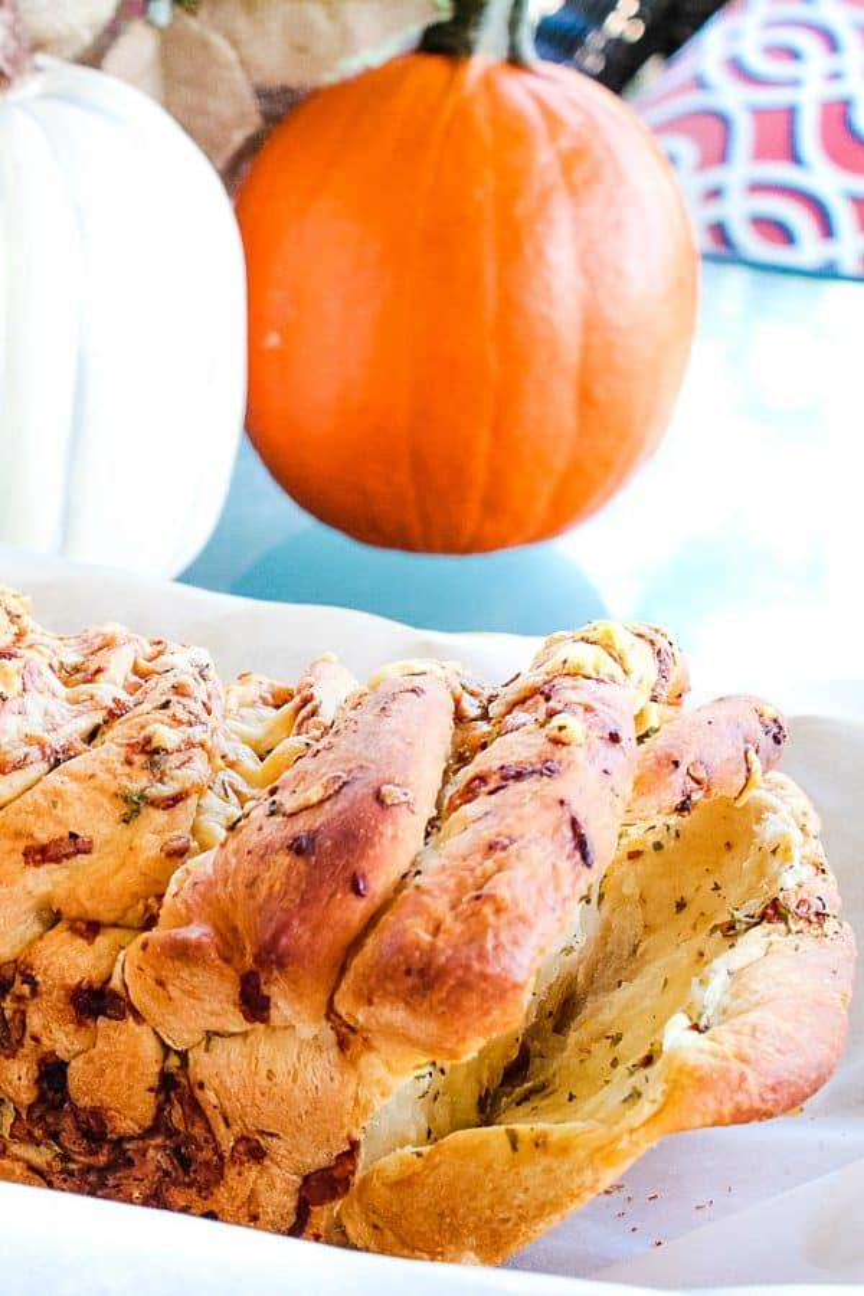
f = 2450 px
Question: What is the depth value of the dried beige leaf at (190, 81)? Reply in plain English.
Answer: From where the picture was taken, the dried beige leaf at (190, 81) is about 747 mm away.

